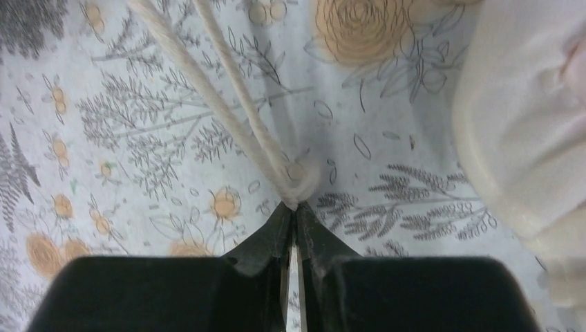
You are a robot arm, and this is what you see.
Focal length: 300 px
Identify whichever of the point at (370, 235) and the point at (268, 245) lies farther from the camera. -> the point at (370, 235)
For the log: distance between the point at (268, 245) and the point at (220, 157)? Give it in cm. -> ~8.7 cm
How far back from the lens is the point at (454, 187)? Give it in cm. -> ~12.7 cm
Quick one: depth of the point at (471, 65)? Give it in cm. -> ~8.9 cm
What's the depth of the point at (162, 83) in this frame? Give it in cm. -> ~16.5 cm
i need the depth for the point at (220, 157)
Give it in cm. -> ~16.3 cm
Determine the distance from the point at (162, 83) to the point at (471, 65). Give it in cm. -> ~14.9 cm
